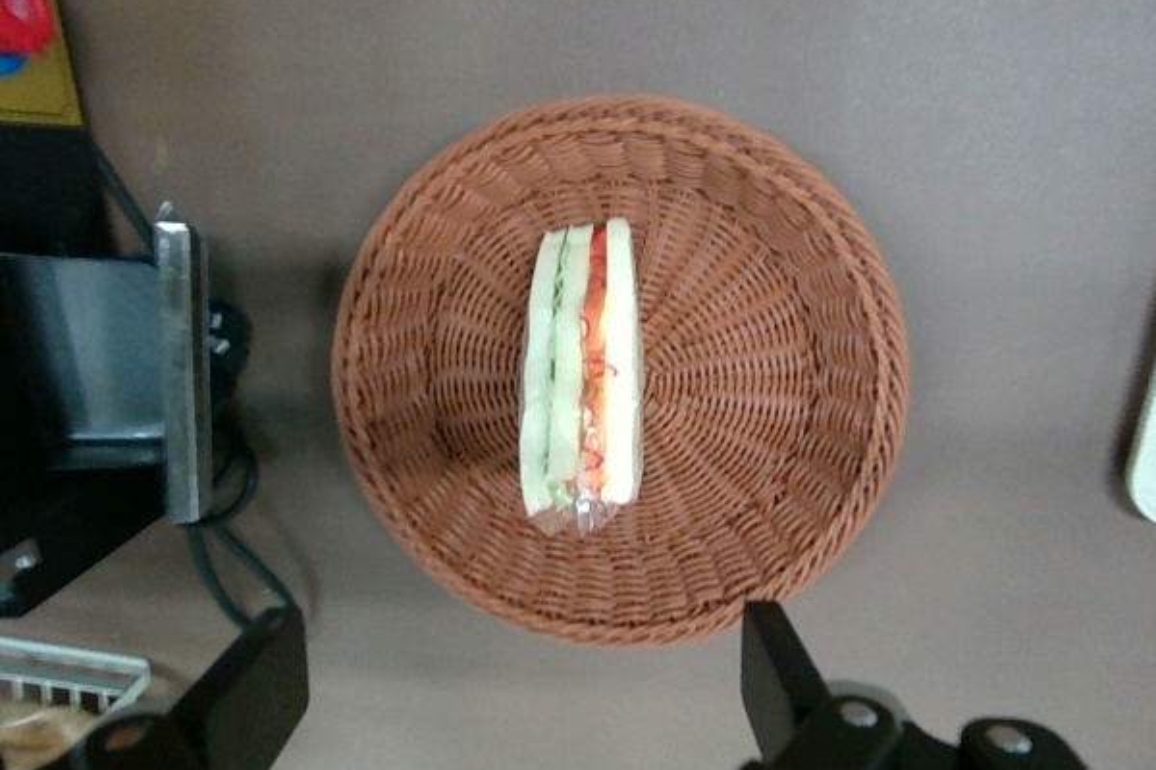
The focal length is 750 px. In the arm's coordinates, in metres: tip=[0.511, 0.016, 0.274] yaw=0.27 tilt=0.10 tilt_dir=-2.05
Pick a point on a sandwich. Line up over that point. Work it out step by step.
Sandwich: pixel (578, 374)
Going straight down, the gripper lands at: (617, 395)
Gap right in the image ≈ -0.017 m
Gap up in the image ≈ 0.009 m
Image right, in the arm's axes = (cos(yaw), sin(yaw)) = (cos(0.27), sin(0.27)) = (0.964, 0.267)
Image up, in the arm's axes = (-sin(yaw), cos(yaw)) = (-0.267, 0.964)
Move = gap right · image right + gap up · image up = -0.017 · (0.964, 0.267) + 0.009 · (-0.267, 0.964) = (-0.019, 0.004) m
New position = tip + move = (0.511, 0.016) + (-0.019, 0.004) = (0.492, 0.020) m
Distance to move = √((-0.019)² + 0.004²) = 0.019 m
Lined up before the move (within 0.02 m)? 0.019 < 0.02, so yes
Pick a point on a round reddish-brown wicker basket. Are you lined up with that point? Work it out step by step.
Round reddish-brown wicker basket: pixel (771, 455)
Going straight down, the gripper lands at: (617, 395)
Gap right in the image ≈ 0.083 m
Gap up in the image ≈ -0.061 m
Image right, in the arm's axes = (cos(yaw), sin(yaw)) = (cos(0.27), sin(0.27)) = (0.964, 0.267)
Image up, in the arm's axes = (-sin(yaw), cos(yaw)) = (-0.267, 0.964)
Move = gap right · image right + gap up · image up = 0.083 · (0.964, 0.267) + (-0.061) · (-0.267, 0.964) = (0.096, -0.037) m
New position = tip + move = (0.511, 0.016) + (0.096, -0.037) = (0.607, -0.021) m
Distance to move = √(0.096² + (-0.037)²) = 0.103 m
Lined up (within 0.02 m)? 0.103 ≥ 0.02, so no
